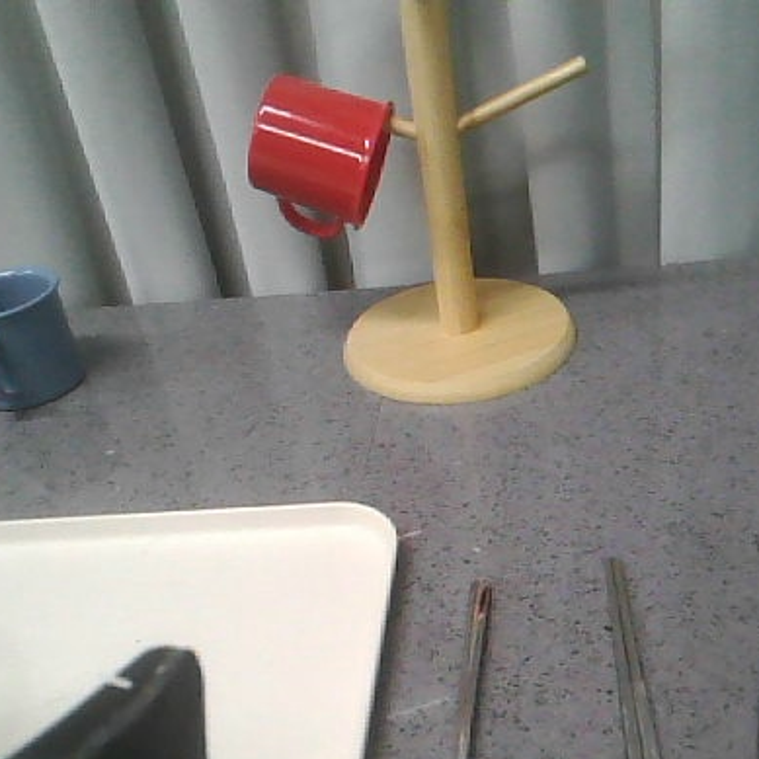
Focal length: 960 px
If I tell someone standing where the camera is to look right of the fork located at [461, 750] to find the chopsticks located at [642, 750], is that correct advice? yes
Moving leftward in the image from the fork located at [461, 750], is the gripper heading away from or toward the chopsticks located at [642, 750]? away from
